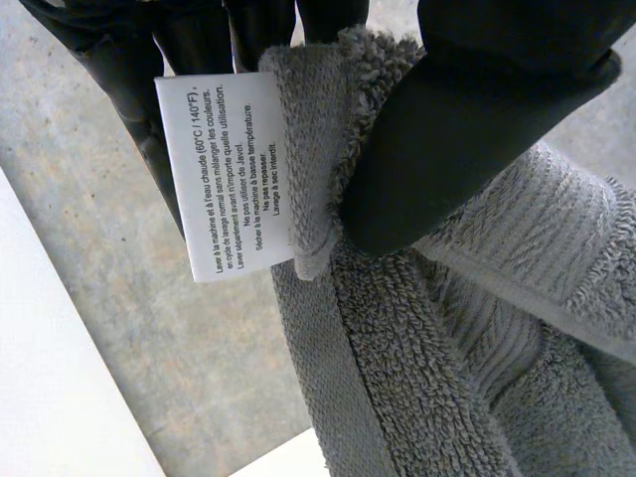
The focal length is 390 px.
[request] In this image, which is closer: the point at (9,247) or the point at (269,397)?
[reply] The point at (9,247)
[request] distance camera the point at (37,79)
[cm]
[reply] 67.1 cm
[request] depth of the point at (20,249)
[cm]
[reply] 59.8 cm
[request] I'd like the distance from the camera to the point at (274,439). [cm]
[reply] 72.6 cm
